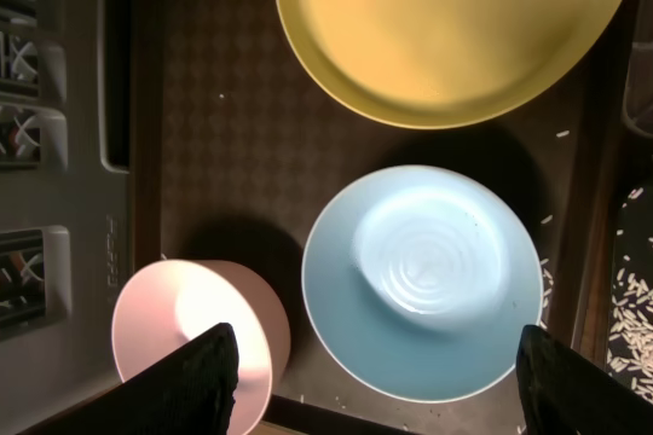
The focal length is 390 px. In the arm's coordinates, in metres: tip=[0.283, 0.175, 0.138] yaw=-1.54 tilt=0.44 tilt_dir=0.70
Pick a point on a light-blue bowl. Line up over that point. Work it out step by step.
Light-blue bowl: at (422, 279)
Where the gripper would land: (442, 254)
Error right in the picture ~ -0.012 m
Error up in the picture ~ -0.017 m
Picture right, in the arm's axes = (cos(yaw), sin(yaw)) = (cos(-1.54), sin(-1.54)) = (0.031, -1.000)
Picture up, in the arm's axes = (-sin(yaw), cos(yaw)) = (1.000, 0.031)
Move = error right * picture right + error up * picture up = -0.012 * (0.031, -1.000) + (-0.017) * (1.000, 0.031) = (-0.017, 0.011) m
Goal = tip + move = (0.283, 0.175) + (-0.017, 0.011) = (0.266, 0.186) m
Length of the move = sqrt((-0.017)**2 + 0.011**2) = 0.02025 m
Lined up already (within 0.02 m)? 0.02025 >= 0.02, so no
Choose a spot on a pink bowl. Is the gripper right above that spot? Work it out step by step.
Pink bowl: at (180, 296)
Where the gripper would land: (442, 254)
Error right in the picture ~ -0.189 m
Error up in the picture ~ -0.043 m
Picture right, in the arm's axes = (cos(yaw), sin(yaw)) = (cos(-1.54), sin(-1.54)) = (0.031, -1.000)
Picture up, in the arm's axes = (-sin(yaw), cos(yaw)) = (1.000, 0.031)
Move = error right * picture right + error up * picture up = -0.189 * (0.031, -1.000) + (-0.043) * (1.000, 0.031) = (-0.049, 0.188) m
Goal = tip + move = (0.283, 0.175) + (-0.049, 0.188) = (0.234, 0.363) m
Length of the move = sqrt((-0.049)**2 + 0.188**2) = 0.194 m
Lined up (within 0.02 m)? 0.194 >= 0.02, so no
